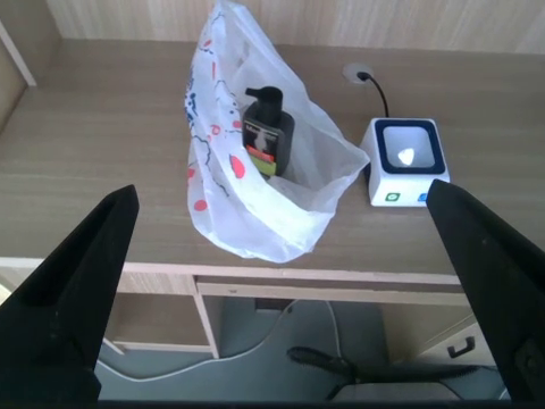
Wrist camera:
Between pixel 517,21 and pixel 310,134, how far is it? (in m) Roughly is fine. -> 0.45 m
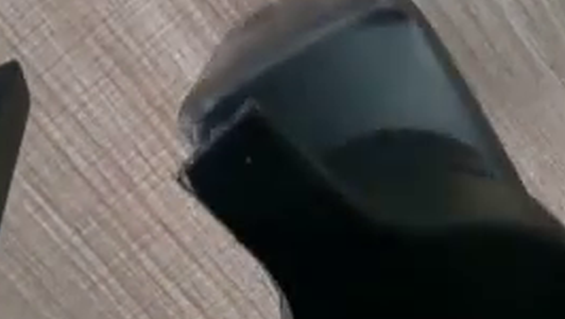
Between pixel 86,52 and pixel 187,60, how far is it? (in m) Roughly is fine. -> 0.03 m
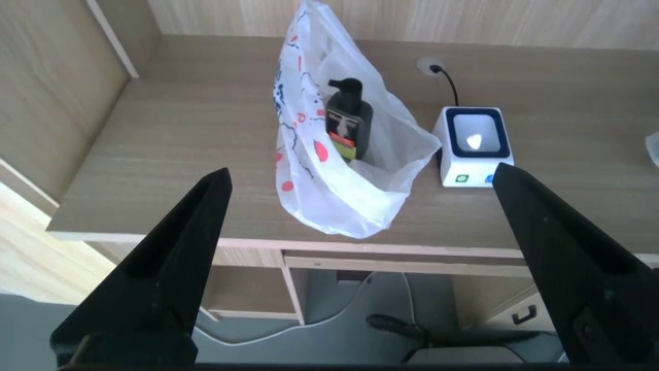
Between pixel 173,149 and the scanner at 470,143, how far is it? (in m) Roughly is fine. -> 0.45 m
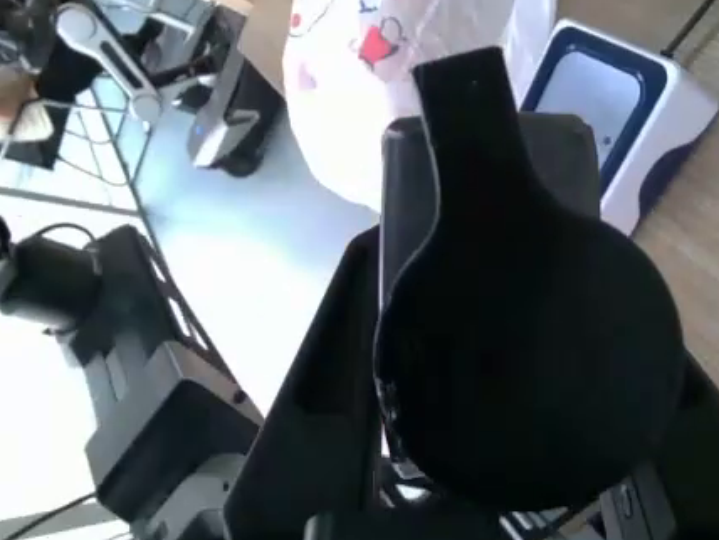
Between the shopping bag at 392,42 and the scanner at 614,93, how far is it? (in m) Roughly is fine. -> 0.27 m
